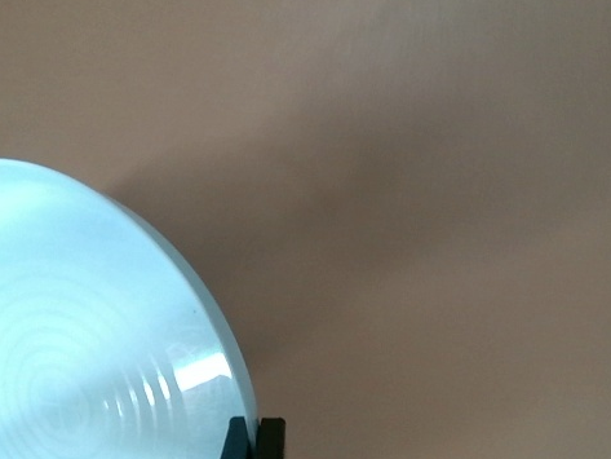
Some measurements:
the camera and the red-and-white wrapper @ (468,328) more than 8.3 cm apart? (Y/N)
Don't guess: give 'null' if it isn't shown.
null
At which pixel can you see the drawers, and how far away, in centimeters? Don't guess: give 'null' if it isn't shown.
null
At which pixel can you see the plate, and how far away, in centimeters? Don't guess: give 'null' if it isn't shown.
(40,363), 16.0 cm
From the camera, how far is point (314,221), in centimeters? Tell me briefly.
Point (314,221) appears at a camera distance of 38.2 cm.
